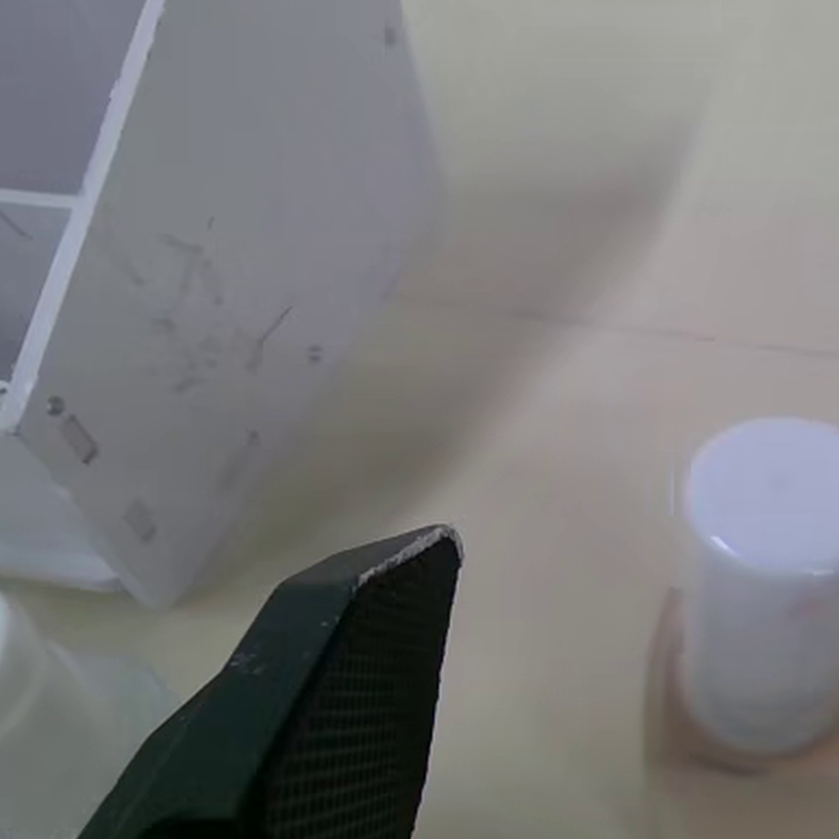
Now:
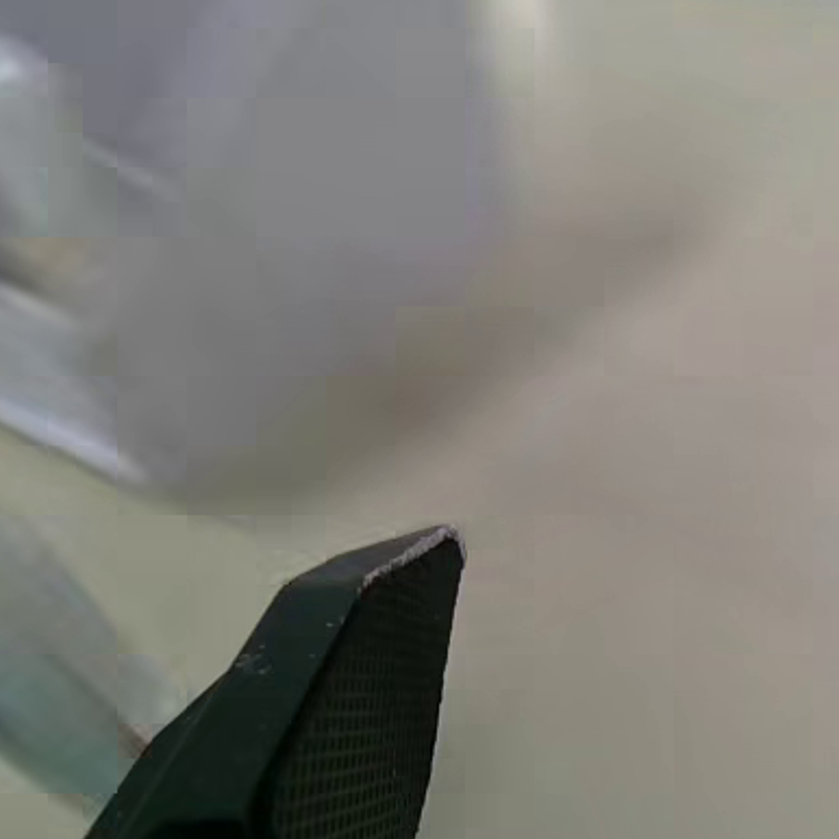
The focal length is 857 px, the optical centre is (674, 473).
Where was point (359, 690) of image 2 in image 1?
on the gripper
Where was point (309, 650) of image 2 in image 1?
on the gripper
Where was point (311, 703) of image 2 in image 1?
on the gripper
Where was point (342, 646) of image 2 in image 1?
on the gripper
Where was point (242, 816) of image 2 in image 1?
on the gripper
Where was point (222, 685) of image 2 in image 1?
on the gripper
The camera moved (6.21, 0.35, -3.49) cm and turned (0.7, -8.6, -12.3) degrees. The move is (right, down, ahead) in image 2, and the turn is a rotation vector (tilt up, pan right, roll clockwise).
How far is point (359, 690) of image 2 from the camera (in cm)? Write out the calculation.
Match in image 1: it moves with the camera, so can't triangulate
Estimated depth ≈ 6.9 cm
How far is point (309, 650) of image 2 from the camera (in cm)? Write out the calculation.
Match in image 1: it moves with the camera, so can't triangulate
Estimated depth ≈ 6.6 cm
